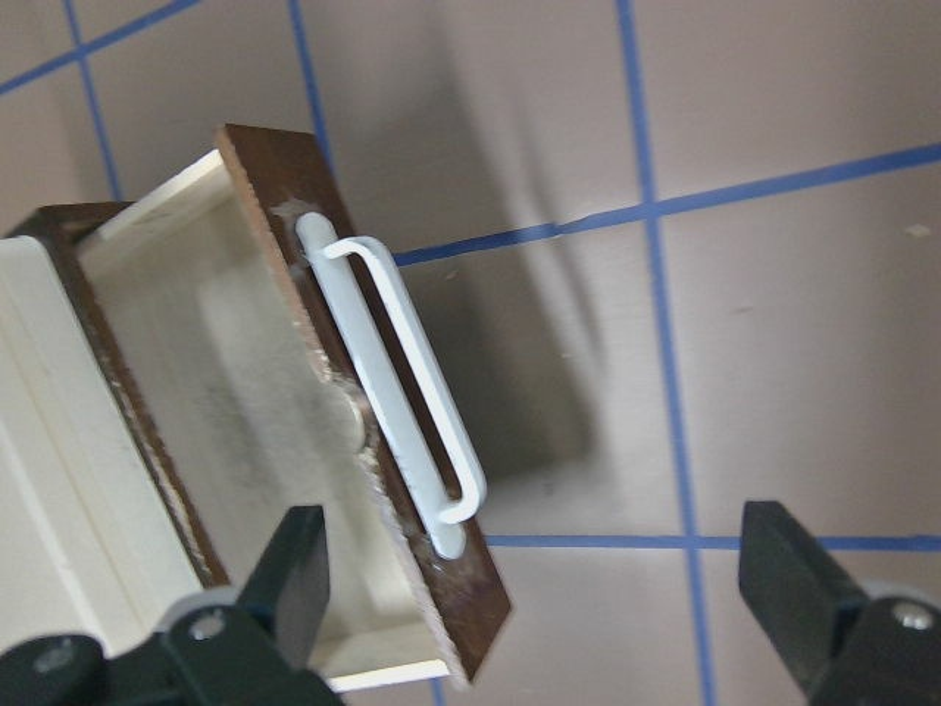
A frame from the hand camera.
[request] How far is it from the fingertips to the drawer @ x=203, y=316? Roughly is fine.
[reply] 34 centimeters.
[request] I'm trying to aim at the white handle @ x=325, y=250 — tell me the sideways and up/down shift. Roughly is fine.
[reply] Left 10 centimeters, then up 5 centimeters.
[request] If the hand keeps moving straight where it points, how far until the fingertips are level with the white handle @ x=325, y=250? Roughly is fine.
[reply] 21 centimeters.
